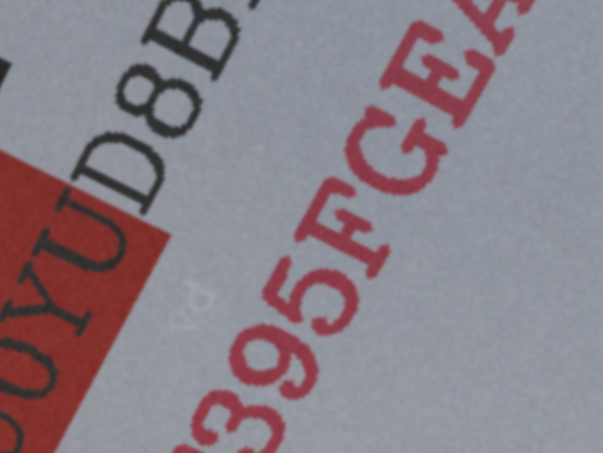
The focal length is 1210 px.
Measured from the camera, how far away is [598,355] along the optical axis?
23.1cm

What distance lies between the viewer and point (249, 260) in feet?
0.718

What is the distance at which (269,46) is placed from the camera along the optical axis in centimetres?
20.9

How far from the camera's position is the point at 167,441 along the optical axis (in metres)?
0.226

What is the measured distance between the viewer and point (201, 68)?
209 mm

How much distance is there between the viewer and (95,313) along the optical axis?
218 mm

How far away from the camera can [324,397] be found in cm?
22.7

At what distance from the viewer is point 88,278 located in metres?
0.217

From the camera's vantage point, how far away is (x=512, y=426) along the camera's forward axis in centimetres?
23.3
